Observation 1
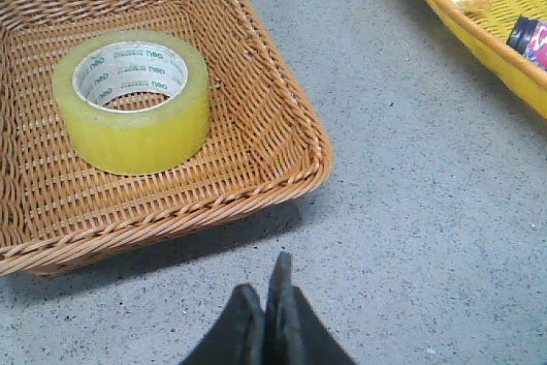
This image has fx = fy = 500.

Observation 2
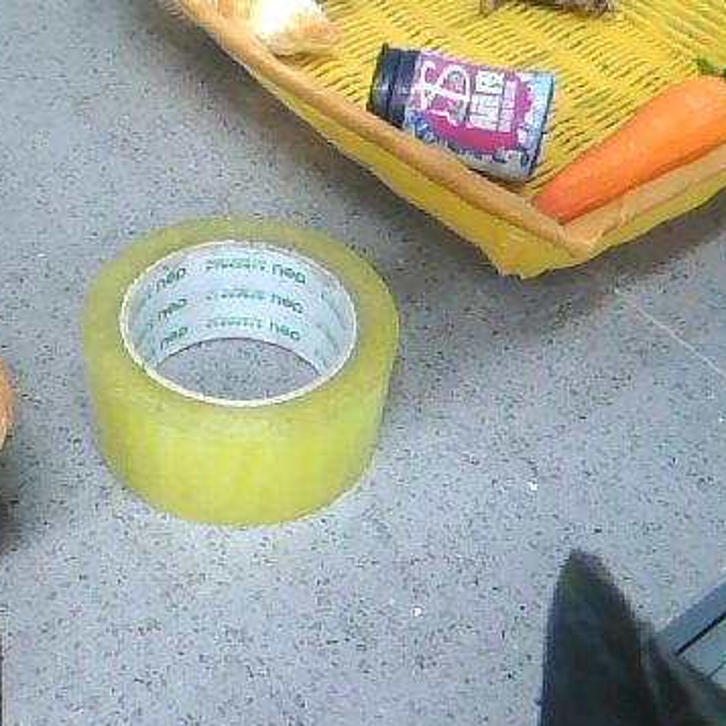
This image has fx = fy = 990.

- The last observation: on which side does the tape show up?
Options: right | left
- left
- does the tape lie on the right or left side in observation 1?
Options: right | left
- left
